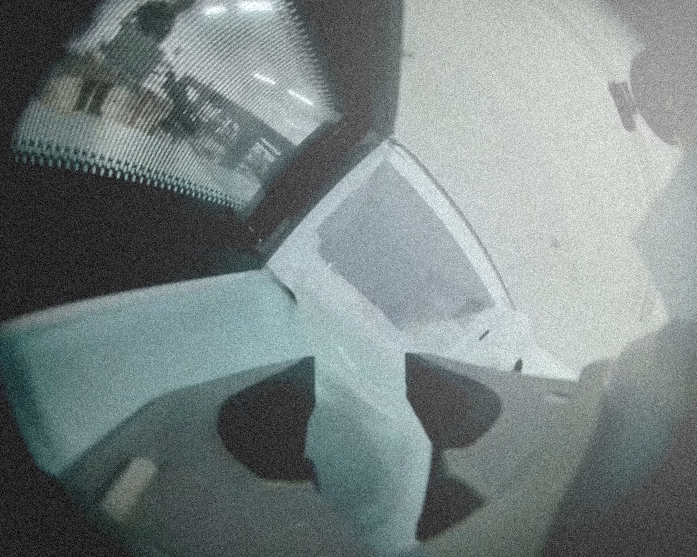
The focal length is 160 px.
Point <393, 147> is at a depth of 15.5 centimeters.
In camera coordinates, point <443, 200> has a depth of 17.0 centimeters.
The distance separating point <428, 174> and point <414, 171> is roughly 1.7 centimeters.
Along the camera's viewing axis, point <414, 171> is 16.3 centimeters out.
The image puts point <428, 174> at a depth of 16.3 centimeters.
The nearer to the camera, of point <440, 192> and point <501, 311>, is point <440, 192>.
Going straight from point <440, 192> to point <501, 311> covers 20.6 centimeters.
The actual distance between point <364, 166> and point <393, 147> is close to 4.2 centimeters.
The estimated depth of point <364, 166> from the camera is 16.2 centimeters.
